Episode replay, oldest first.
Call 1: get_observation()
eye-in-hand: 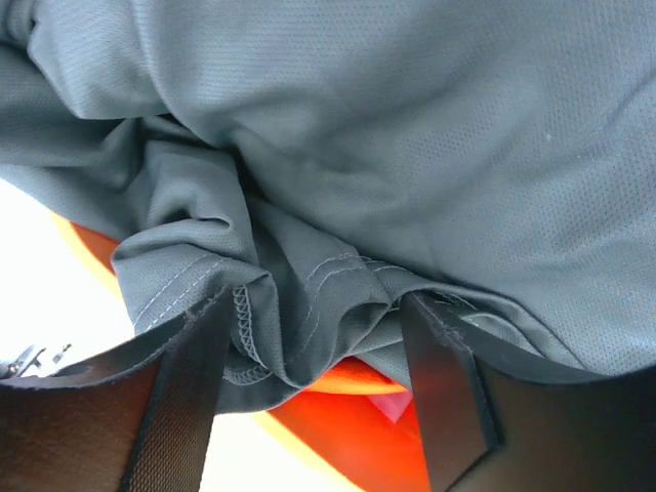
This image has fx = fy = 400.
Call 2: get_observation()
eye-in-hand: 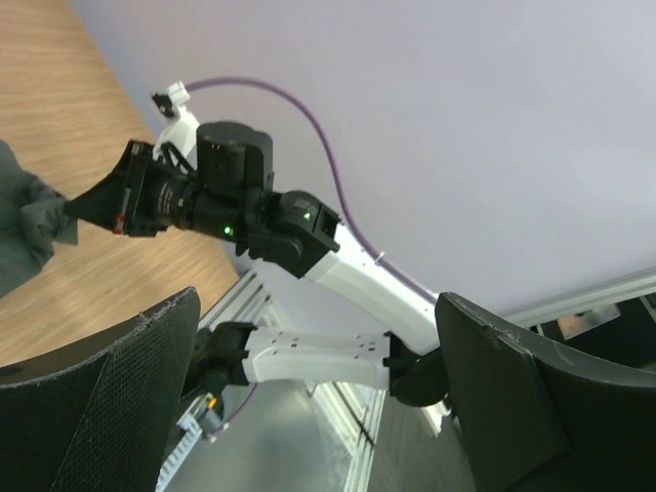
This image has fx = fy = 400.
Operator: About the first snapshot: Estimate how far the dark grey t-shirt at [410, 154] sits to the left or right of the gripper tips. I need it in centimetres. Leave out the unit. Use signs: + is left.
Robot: -3.1
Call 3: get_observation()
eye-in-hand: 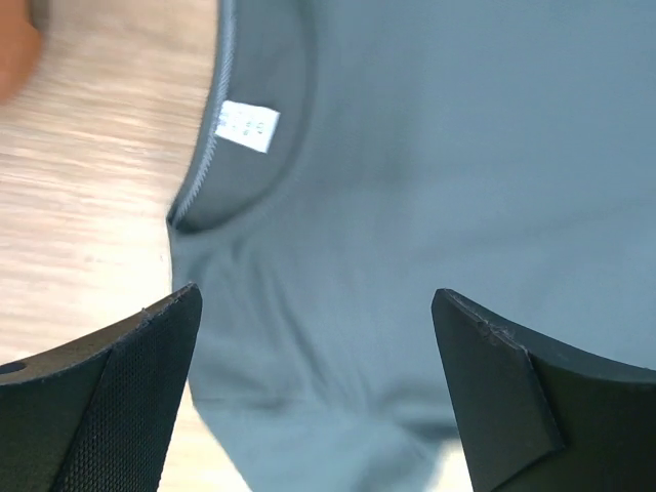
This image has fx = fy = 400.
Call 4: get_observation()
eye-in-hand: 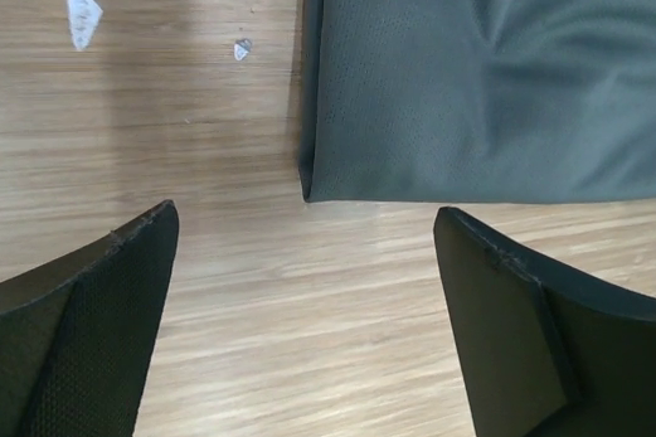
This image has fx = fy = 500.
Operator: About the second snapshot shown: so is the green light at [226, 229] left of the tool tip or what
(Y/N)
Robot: Y
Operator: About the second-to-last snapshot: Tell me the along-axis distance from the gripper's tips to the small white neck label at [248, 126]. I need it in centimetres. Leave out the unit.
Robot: 13.0
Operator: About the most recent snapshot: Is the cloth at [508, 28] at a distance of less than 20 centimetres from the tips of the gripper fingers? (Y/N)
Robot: Y
